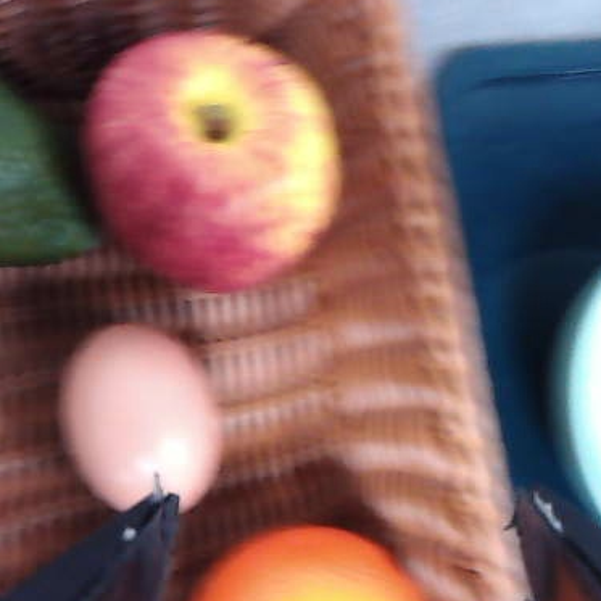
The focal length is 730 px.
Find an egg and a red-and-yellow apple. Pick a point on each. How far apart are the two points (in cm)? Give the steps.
Egg: at (137, 414), depth ≈ 21.2 cm
Red-and-yellow apple: at (210, 140), depth ≈ 19.2 cm
Gap in the image plane ≈ 7.8 cm
Depth gap = 21.2 - 19.2 = 2.0 cm
Straight-line distance = √(gap in the image plane² + depth gap²) = √(7.8² + 2.0²) = 8.1 cm
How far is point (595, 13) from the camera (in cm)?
31.3
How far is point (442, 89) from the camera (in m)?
0.289
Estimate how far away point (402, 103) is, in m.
0.224
